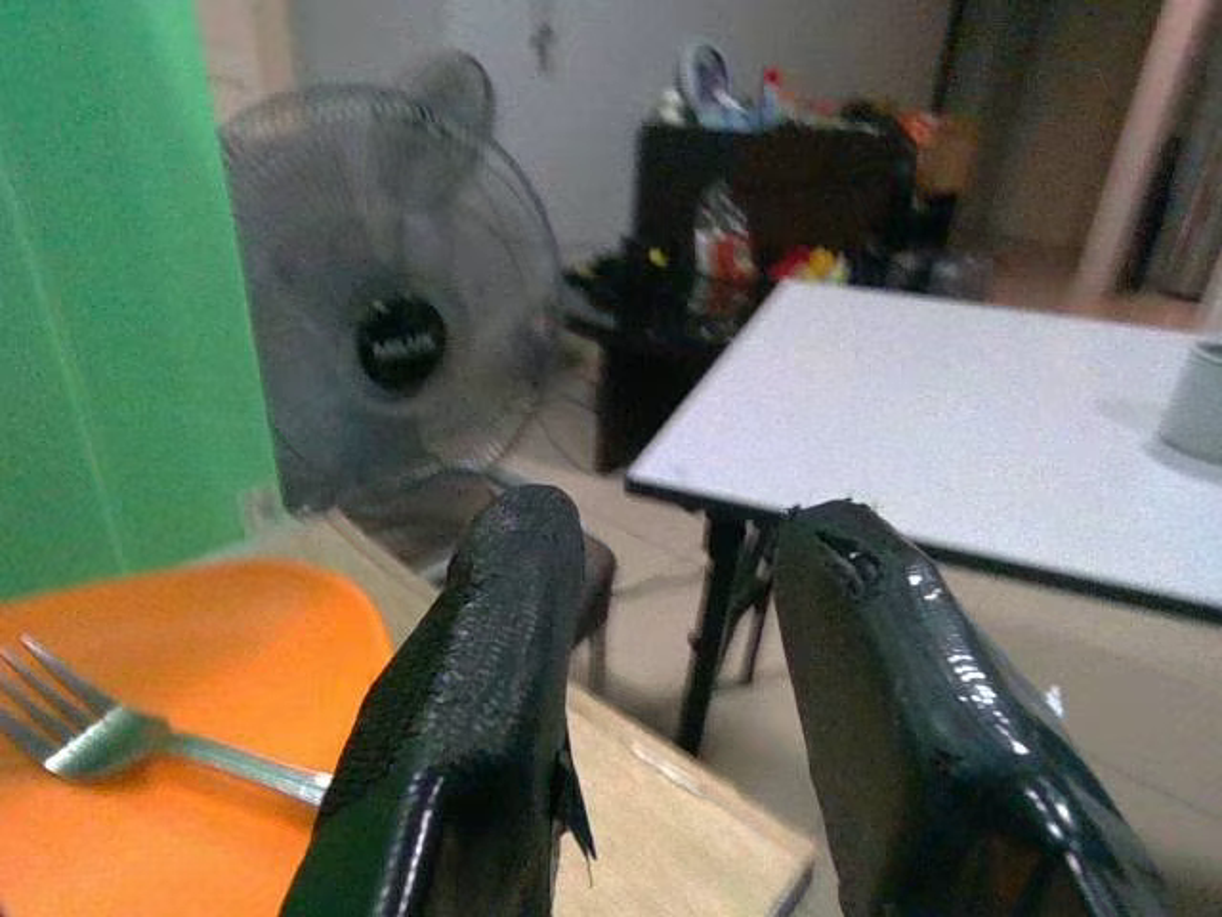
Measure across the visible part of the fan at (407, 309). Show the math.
Actual size: about 37.8 cm
Edge pixels: (368, 87), (437, 471)
Size in the image = sqrt((437 - 368)^2 + (471 - 87)^2) = 390 px
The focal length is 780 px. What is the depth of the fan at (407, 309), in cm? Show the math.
Depth = focal length * actual size / size in the image = 780 * 37.8 / 390 = 75.6 cm
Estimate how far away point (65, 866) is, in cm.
20.2
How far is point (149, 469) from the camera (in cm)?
37.7
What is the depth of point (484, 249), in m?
0.776
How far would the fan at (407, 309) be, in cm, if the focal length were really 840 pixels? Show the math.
Depth = focal length * actual size / size in the image = 840 * 37.8 / 390 = 81.4 cm
